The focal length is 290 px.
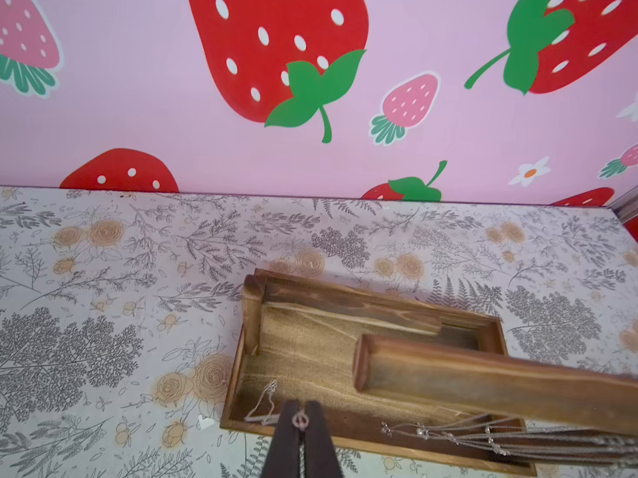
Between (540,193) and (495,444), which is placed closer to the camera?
(495,444)

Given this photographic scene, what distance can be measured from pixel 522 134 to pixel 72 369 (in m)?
0.615

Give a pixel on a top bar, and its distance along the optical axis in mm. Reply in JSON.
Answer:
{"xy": [489, 381], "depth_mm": 89}

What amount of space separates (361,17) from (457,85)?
14.5 centimetres

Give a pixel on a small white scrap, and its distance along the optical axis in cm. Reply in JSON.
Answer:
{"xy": [204, 422], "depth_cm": 27.4}

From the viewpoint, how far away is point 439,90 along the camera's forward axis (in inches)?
14.24

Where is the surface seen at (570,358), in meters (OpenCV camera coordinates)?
(0.328, 0.146, 0.387)

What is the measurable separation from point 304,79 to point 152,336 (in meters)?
0.311

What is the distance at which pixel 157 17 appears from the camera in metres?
0.268

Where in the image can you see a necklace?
[300, 420]

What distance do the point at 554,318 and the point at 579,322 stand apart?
0.130 feet

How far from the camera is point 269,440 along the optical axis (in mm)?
276

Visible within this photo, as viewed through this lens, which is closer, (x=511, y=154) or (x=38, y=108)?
(x=38, y=108)

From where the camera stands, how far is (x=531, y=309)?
41.7cm

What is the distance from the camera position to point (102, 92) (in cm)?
31.1

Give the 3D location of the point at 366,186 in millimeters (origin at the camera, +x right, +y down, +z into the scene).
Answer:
(75, -78, 472)

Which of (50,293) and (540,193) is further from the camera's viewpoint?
(540,193)

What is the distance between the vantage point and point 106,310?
12.18 inches

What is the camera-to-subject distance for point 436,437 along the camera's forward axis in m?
0.302

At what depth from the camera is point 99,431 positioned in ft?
0.836
